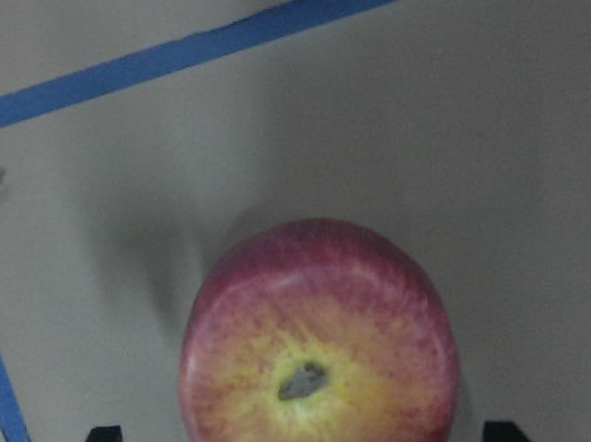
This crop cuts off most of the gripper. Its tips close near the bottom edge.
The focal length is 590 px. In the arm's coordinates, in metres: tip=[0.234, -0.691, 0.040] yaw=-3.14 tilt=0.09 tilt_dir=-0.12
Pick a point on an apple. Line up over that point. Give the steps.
Apple: at (320, 365)
Spot straight below the gripper: (298, 437)
Gap right in the picture ≈ 0.006 m
Gap up in the picture ≈ 0.021 m
Picture right, in the arm's axes = (cos(yaw), sin(yaw)) = (cos(-3.14), sin(-3.14)) = (-1.000, -0.002)
Picture up, in the arm's axes = (-sin(yaw), cos(yaw)) = (0.002, -1.000)
Move = gap right * picture right + gap up * picture up = 0.006 * (-1.000, -0.002) + 0.021 * (0.002, -1.000) = (-0.006, -0.021) m
Goal = tip + move = (0.234, -0.691) + (-0.006, -0.021) = (0.228, -0.712) m
Distance to move = sqrt((-0.006)^2 + (-0.021)^2) = 0.022 m
Lined up already (within 0.02 m)? 0.022 >= 0.02, so no
